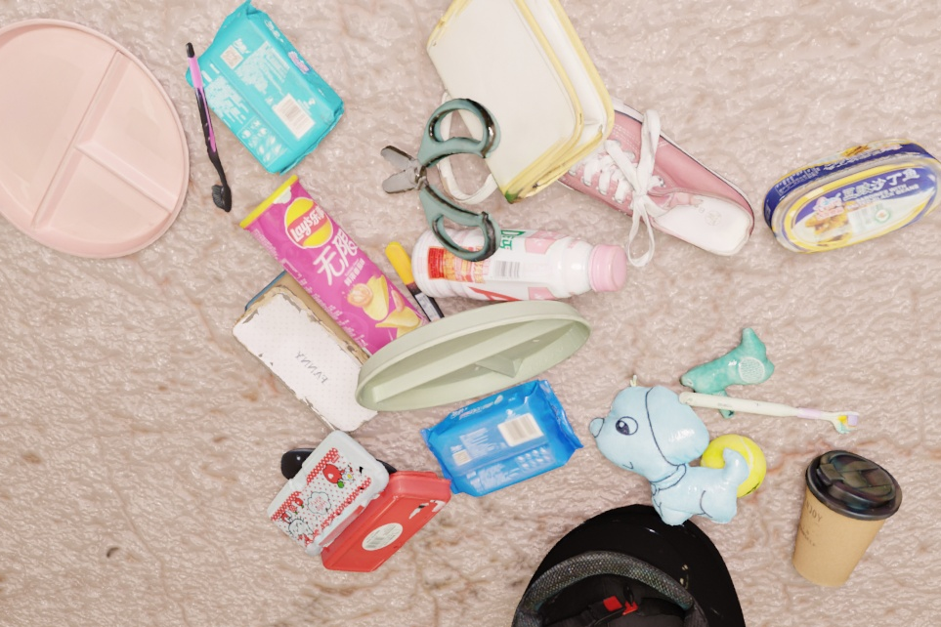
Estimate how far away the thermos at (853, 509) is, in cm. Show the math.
Edge pixels: (876, 462), (797, 572)
Real size parallel to the image plane ≈ 14.0 cm
Size in the image = √((876 - 797)² + (572 - 462)²) = 135 px
Focal length ≈ 900 px
Depth = focal length × real size / size in the image = 900 × 14.0 / 135 = 93.3 cm
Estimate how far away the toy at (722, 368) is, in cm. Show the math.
Edge pixels: (682, 385), (754, 331)
Real size parallel to the image plane ≈ 9.0 cm
Size in the image = √((754 - 682)² + (385 - 331)²) = 90 px
Depth = focal length × real size / size in the image = 900 × 9.0 / 90 = 90.0 cm
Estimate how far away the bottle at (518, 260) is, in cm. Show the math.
Edge pixels: (411, 264), (627, 264)
Real size parallel to the image plane ≈ 19.6 cm
Size in the image = 627 - 411 = 216 px
Depth = focal length × real size / size in the image = 900 × 19.6 / 216 = 81.7 cm
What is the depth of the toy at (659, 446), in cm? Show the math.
Edge pixels: (612, 402), (732, 518)
Real size parallel to the image plane ≈ 17.0 cm
Size in the image = √((732 - 612)² + (518 - 402)²) = 167 px
Depth = focal length × real size / size in the image = 900 × 17.0 / 167 = 91.6 cm
